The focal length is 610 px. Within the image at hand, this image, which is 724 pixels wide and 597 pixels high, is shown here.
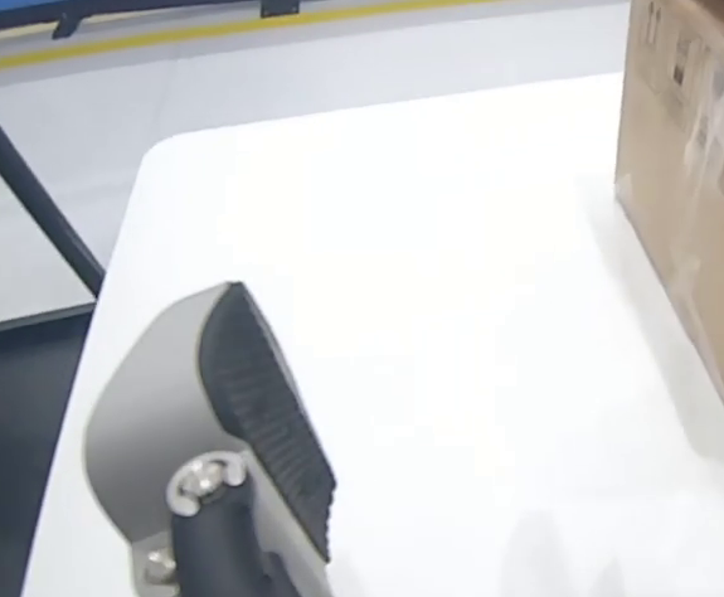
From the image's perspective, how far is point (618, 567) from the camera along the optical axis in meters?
0.244

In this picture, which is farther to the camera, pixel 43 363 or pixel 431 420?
pixel 43 363

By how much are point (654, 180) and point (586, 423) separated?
0.483ft

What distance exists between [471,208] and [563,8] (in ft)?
6.671

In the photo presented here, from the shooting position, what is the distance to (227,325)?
0.116m

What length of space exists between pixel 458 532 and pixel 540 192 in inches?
9.91

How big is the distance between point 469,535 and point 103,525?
6.67 inches

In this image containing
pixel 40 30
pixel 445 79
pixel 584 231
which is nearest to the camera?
pixel 584 231

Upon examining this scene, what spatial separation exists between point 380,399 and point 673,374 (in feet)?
0.525

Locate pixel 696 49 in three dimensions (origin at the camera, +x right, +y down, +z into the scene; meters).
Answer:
(0.146, -0.114, 0.242)

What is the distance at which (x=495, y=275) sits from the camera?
0.379 m

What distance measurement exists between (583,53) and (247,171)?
66.36 inches

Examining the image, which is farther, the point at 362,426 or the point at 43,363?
the point at 43,363

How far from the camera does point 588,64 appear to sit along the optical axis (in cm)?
177.3

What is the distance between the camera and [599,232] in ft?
1.264

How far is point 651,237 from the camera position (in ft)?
1.121

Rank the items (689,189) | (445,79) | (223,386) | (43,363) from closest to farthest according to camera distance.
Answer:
(223,386), (689,189), (43,363), (445,79)

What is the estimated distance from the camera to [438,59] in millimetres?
1930

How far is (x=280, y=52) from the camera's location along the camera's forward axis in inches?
83.37

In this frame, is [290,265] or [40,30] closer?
[290,265]

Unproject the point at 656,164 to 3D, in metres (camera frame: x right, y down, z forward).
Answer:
(0.162, -0.078, 0.313)

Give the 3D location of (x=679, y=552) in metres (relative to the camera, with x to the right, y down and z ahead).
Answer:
(0.136, 0.115, 0.240)

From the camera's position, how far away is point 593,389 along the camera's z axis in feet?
1.003
